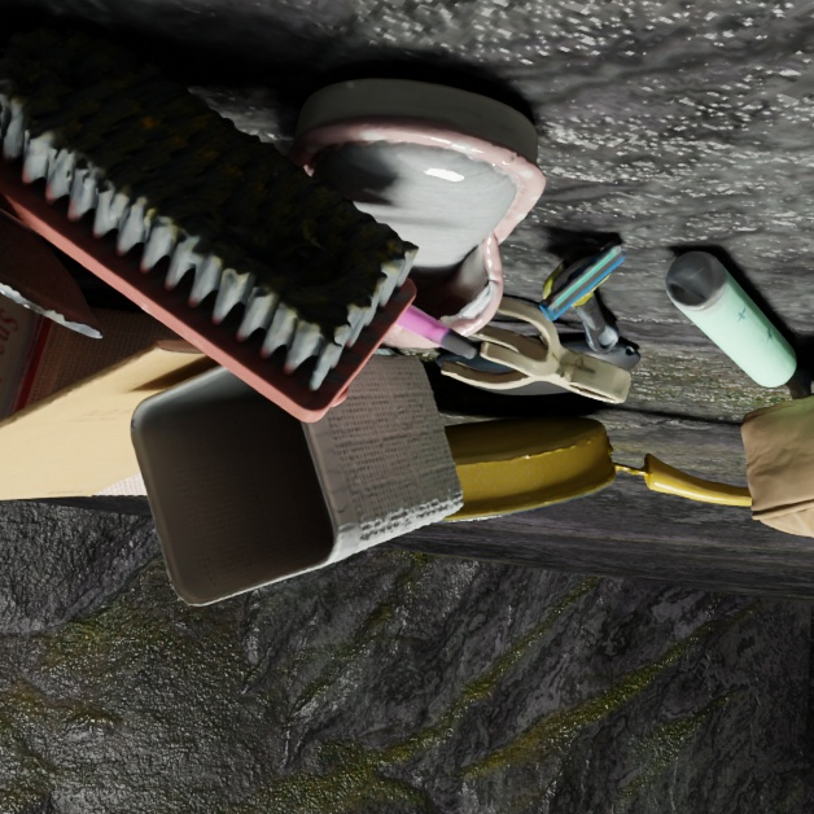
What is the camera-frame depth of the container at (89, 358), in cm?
70.0
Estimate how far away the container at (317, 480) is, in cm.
52.8
